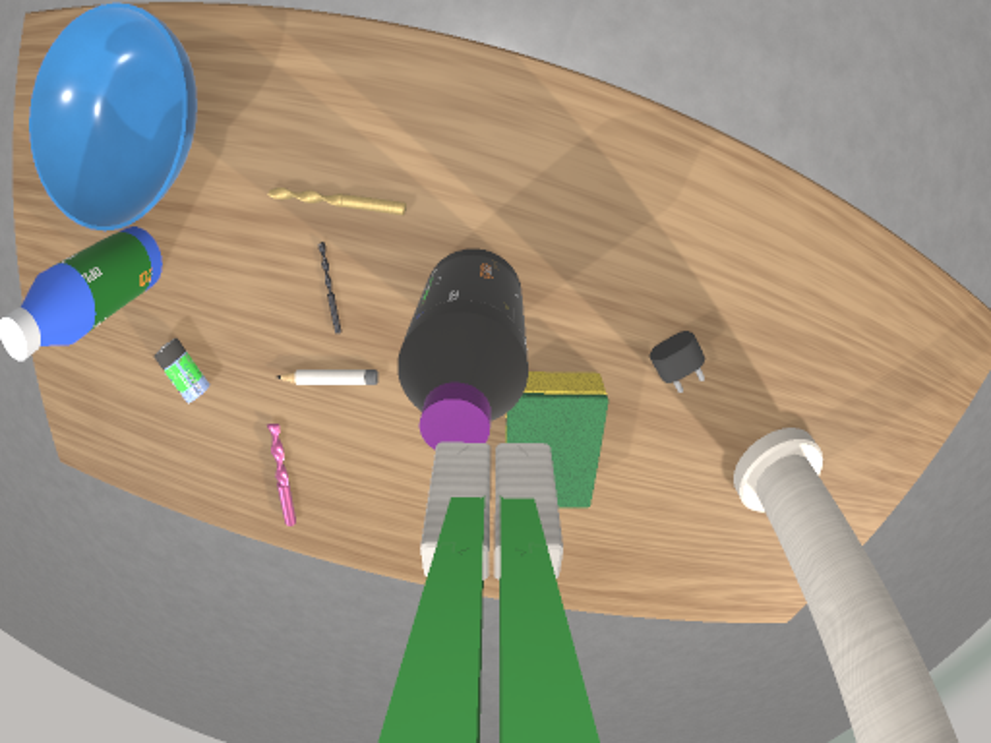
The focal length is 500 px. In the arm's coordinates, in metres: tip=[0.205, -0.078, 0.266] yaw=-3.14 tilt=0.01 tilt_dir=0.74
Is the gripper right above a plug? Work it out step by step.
Plug: pixel (678, 358)
Spot straight below the gripper: (500, 195)
Offset right in the picture ≈ 0.127 m
Offset up in the picture ≈ -0.102 m
Picture right, in the arm's axes = (cos(yaw), sin(yaw)) = (cos(-3.14), sin(-3.14)) = (-1.000, -0.002)
Picture up, in the arm's axes = (-sin(yaw), cos(yaw)) = (0.002, -1.000)
Move = offset right × picture right + offset up × picture up = 0.127 × (-1.000, -0.002) + (-0.102) × (0.002, -1.000) = (-0.127, 0.102) m
New position = tip + move = (0.205, -0.078) + (-0.127, 0.102) = (0.078, 0.024) m
Distance to move = √((-0.127)² + 0.102²) = 0.163 m
Lined up (within 0.02 m)? 0.163 ≥ 0.02, so no
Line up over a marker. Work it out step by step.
Marker: pixel (331, 376)
Spot straight below the gripper: (500, 195)
Offset right in the picture ≈ -0.125 m
Offset up in the picture ≈ -0.132 m
Picture right, in the arm's axes = (cos(yaw), sin(yaw)) = (cos(-3.14), sin(-3.14)) = (-1.000, -0.002)
Picture up, in the arm's axes = (-sin(yaw), cos(yaw)) = (0.002, -1.000)
Move = offset right × picture right + offset up × picture up = -0.125 × (-1.000, -0.002) + (-0.132) × (0.002, -1.000) = (0.125, 0.132) m
New position = tip + move = (0.205, -0.078) + (0.125, 0.132) = (0.330, 0.054) m
Distance to move = √(0.125² + 0.132²) = 0.182 m
Lined up before moving (within 0.02 m)? 0.182 ≥ 0.02, so no
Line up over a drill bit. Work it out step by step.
Drill bit: pixel (343, 200)
Spot straight below the gripper: (500, 195)
Offset right in the picture ≈ -0.101 m
Offset up in the picture ≈ 0.000 m
Picture right, in the arm's axes = (cos(yaw), sin(yaw)) = (cos(-3.14), sin(-3.14)) = (-1.000, -0.002)
Picture up, in the arm's axes = (-sin(yaw), cos(yaw)) = (0.002, -1.000)
Move = offset right × picture right + offset up × picture up = -0.101 × (-1.000, -0.002) + 0.000 × (0.002, -1.000) = (0.101, 0.000) m
New position = tip + move = (0.205, -0.078) + (0.101, 0.000) = (0.306, -0.078) m
Distance to move = √(0.101² + 0.000²) = 0.101 m
Lined up before moving (within 0.02 m)? 0.101 ≥ 0.02, so no
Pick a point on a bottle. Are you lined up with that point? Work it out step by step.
Bottle: pixel (465, 347)
Spot straight below the gripper: (500, 195)
Offset right in the picture ≈ -0.014 m
Offset up in the picture ≈ -0.047 m
Picture right, in the arm's axes = (cos(yaw), sin(yaw)) = (cos(-3.14), sin(-3.14)) = (-1.000, -0.002)
Picture up, in the arm's axes = (-sin(yaw), cos(yaw)) = (0.002, -1.000)
Move = offset right × picture right + offset up × picture up = -0.014 × (-1.000, -0.002) + (-0.047) × (0.002, -1.000) = (0.014, 0.047) m
New position = tip + move = (0.205, -0.078) + (0.014, 0.047) = (0.219, -0.031) m
Distance to move = √(0.014² + 0.047²) = 0.049 m
Lined up (within 0.02 m)? 0.049 ≥ 0.02, so no
